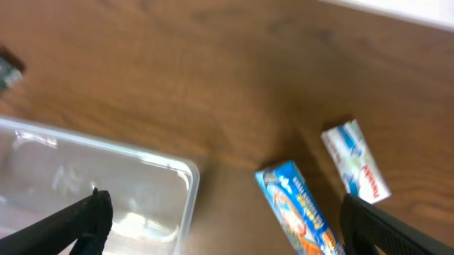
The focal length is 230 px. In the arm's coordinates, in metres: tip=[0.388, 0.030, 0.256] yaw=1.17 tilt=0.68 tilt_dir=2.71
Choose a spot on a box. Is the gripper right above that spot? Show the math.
Box: at (281, 180)
Going straight down, the gripper lands at: (220, 193)
Gap right in the picture: about 0.068 m
Gap up in the picture: about 0.017 m
Picture right, in the arm's axes = (cos(yaw), sin(yaw)) = (cos(1.17), sin(1.17)) = (0.390, 0.921)
Picture up, in the arm's axes = (-sin(yaw), cos(yaw)) = (-0.921, 0.390)
Move = gap right * picture right + gap up * picture up = 0.068 * (0.390, 0.921) + 0.017 * (-0.921, 0.390) = (0.011, 0.069) m
Goal = tip + move = (0.388, 0.030) + (0.011, 0.069) = (0.399, 0.099) m
Distance to move = sqrt(0.011^2 + 0.069^2) = 0.070 m
Lined up (within 0.02 m)? 0.070 >= 0.02, so no
